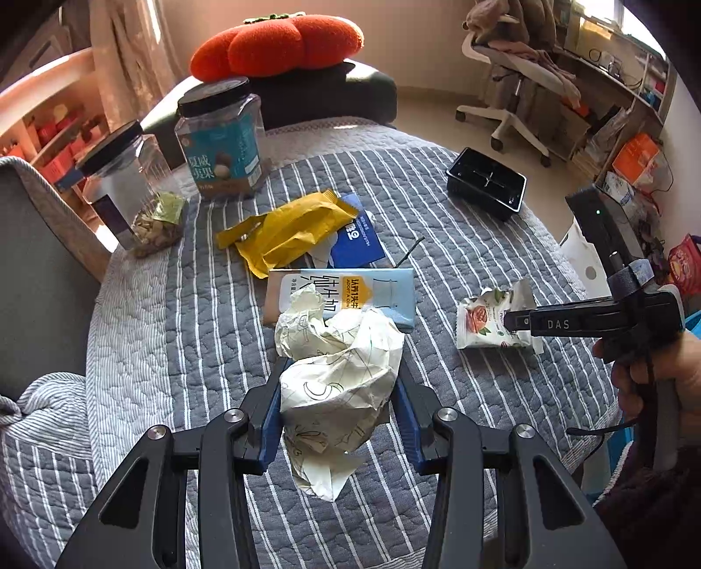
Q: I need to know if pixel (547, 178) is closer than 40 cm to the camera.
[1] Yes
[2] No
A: [2] No
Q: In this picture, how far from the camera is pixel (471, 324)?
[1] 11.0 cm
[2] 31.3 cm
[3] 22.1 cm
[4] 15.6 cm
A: [3] 22.1 cm
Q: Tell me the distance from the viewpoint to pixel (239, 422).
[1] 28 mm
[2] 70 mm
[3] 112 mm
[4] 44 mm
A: [2] 70 mm
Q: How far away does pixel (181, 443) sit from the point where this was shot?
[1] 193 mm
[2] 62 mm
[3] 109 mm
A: [2] 62 mm
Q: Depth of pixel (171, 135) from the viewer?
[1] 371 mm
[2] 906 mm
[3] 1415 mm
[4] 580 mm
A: [1] 371 mm
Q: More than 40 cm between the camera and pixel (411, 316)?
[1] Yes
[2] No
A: [2] No
